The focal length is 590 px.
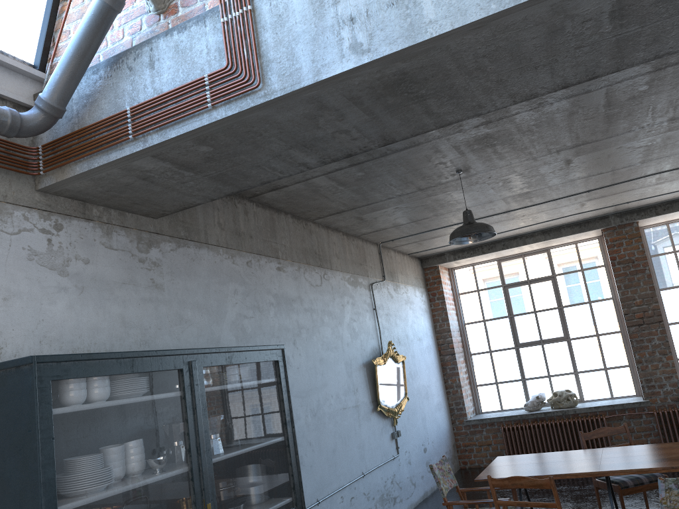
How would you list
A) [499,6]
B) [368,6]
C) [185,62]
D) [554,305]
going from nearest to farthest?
1. [499,6]
2. [368,6]
3. [185,62]
4. [554,305]

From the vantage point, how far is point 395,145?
5274mm

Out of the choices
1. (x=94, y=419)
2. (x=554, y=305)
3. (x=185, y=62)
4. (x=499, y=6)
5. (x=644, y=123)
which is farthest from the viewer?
(x=554, y=305)

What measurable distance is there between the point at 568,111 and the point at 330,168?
217 centimetres

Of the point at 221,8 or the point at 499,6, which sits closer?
the point at 499,6

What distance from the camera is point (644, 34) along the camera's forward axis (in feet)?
9.78

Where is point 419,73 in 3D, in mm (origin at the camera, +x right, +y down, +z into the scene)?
(412, -932, 3032)

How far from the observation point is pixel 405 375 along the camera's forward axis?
8.84 meters

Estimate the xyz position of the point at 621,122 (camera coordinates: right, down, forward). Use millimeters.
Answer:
(2683, -1252, 5593)

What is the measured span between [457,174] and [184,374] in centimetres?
385

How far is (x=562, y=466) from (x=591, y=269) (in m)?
6.31

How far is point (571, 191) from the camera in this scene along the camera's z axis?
25.9 feet

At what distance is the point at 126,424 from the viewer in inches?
130

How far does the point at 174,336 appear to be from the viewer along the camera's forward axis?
4656 mm

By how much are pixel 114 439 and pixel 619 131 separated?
5276 mm

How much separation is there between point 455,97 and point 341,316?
14.8 ft

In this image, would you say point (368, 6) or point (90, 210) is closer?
point (368, 6)

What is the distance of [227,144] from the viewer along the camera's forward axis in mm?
3530

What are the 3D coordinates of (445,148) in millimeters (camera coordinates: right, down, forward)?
(999, -999, 5553)

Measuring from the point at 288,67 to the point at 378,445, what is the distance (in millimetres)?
5812

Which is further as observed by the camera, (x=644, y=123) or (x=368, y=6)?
(x=644, y=123)

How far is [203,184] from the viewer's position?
13.6 ft

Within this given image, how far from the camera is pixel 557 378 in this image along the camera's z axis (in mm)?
10772
